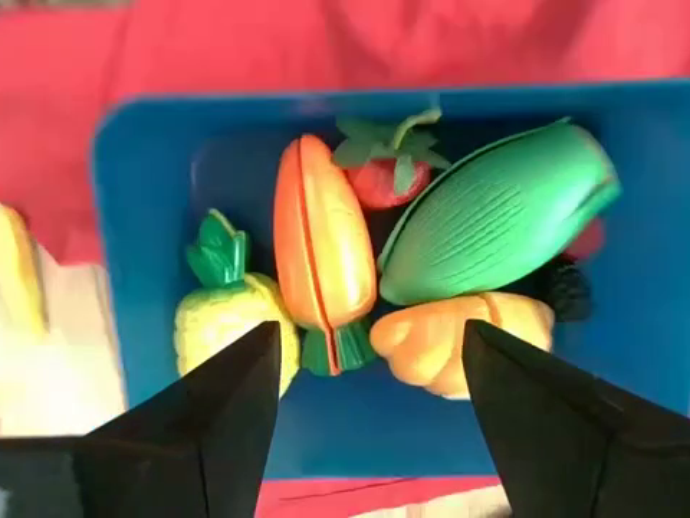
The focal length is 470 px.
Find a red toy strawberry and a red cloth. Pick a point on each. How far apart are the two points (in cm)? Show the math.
Red toy strawberry: at (387, 158), depth ≈ 16.5 cm
Red cloth: at (10, 79), depth ≈ 18.5 cm
Difference in the image plane ≈ 15.3 cm
Depth difference = 18.5 − 16.5 = 2.0 cm
Straight-line distance = √(difference in the image plane² + depth difference²) = √(15.3² + 2.0²) = 15.4 cm
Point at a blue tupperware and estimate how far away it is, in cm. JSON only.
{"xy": [189, 150], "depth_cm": 18.9}
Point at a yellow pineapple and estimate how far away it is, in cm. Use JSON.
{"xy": [236, 301], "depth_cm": 17.2}
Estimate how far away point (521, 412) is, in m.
0.08
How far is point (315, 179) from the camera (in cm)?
16.8
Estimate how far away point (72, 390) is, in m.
0.23
